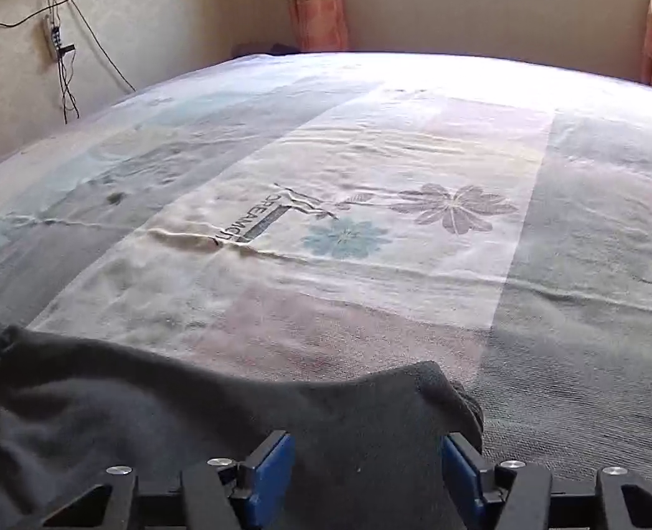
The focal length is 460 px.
The depth of the point at (379, 284) is 0.33m.
Measured from the camera, the point at (69, 142) is 0.90m away.
The point at (379, 284) and the point at (38, 377) sit about 0.24m from each other.
Measured from the camera, the point at (231, 360) is 0.27m away.
The estimated depth of the point at (38, 377) from the camera is 0.24m.
